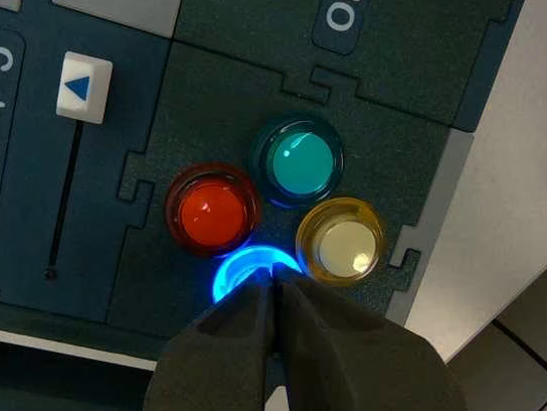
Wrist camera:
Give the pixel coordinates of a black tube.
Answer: Black tube not visible.
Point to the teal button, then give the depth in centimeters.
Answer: column 298, row 162, 14cm
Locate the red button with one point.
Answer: column 213, row 214
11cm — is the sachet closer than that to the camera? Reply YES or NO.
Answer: No sachet in this image.
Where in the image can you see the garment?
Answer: Not found.
